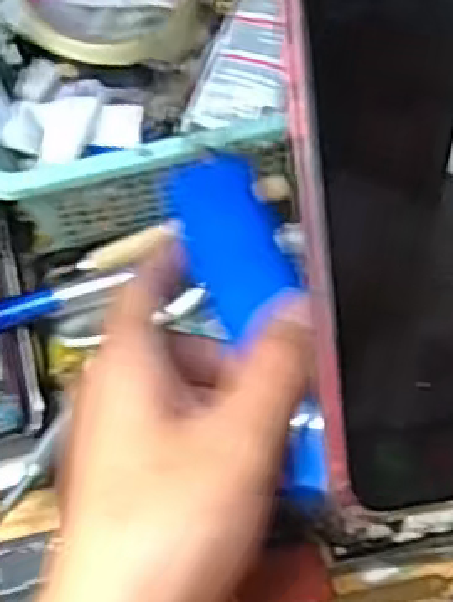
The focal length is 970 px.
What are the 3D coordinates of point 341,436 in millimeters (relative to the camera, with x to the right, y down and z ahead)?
(29, 35, 243)

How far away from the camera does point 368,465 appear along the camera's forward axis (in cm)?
24.1

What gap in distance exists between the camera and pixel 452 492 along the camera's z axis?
0.811ft

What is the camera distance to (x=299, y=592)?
0.377 m

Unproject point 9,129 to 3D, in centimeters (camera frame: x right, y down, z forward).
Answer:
(-10.1, -7.9, 46.6)

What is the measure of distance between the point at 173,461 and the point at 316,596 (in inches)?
5.14

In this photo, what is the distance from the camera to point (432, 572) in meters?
0.379

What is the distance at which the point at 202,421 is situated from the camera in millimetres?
292

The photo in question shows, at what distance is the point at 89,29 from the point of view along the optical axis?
1.673 ft

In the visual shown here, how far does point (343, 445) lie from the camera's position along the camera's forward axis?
24.3cm

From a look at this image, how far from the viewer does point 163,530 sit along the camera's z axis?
0.886 ft

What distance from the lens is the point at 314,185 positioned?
245mm

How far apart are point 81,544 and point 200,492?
0.124 ft

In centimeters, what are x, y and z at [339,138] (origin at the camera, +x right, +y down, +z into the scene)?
(2.8, -4.0, 24.7)
